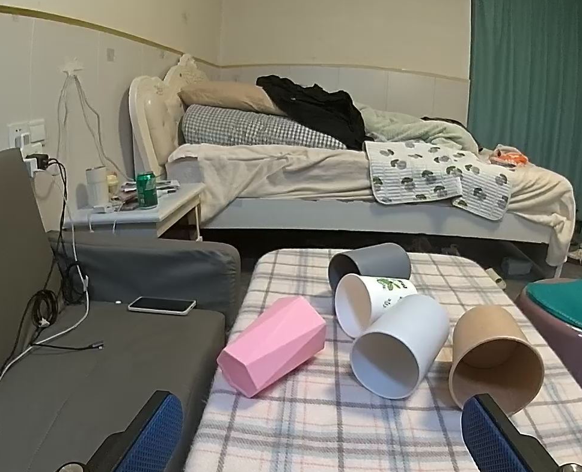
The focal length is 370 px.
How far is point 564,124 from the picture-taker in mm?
2703

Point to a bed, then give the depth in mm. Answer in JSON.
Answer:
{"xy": [361, 174], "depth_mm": 1554}

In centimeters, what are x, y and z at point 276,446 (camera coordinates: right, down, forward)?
(-1.4, 16.4, 25.7)

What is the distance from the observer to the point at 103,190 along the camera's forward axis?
118.8 cm

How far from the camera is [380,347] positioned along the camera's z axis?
336mm

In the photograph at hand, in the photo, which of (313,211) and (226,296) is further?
(313,211)

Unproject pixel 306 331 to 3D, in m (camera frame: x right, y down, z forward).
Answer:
(0.014, 0.088, 0.336)

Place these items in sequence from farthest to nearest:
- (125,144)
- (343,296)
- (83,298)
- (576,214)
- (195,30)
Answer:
(576,214), (195,30), (125,144), (83,298), (343,296)

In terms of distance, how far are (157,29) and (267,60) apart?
125.9 cm

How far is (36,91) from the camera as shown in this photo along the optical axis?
891mm

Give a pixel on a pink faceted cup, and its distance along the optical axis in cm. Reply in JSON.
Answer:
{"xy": [272, 355], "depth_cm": 31.1}

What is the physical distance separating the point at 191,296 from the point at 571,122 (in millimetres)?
3647

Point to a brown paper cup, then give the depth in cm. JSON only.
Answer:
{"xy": [495, 358], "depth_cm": 32.3}

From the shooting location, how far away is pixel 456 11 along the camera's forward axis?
251.4 centimetres

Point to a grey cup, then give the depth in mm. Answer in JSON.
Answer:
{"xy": [371, 265], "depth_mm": 461}

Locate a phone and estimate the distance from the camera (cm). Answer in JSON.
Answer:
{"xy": [162, 305], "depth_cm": 86.3}

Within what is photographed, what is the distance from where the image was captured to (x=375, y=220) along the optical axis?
1563mm

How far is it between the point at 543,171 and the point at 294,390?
1795mm

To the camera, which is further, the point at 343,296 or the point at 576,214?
the point at 576,214

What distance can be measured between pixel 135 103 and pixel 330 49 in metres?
1.870

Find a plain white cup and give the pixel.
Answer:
(401,346)

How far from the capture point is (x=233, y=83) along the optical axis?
190.8 cm

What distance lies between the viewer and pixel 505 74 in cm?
265.1
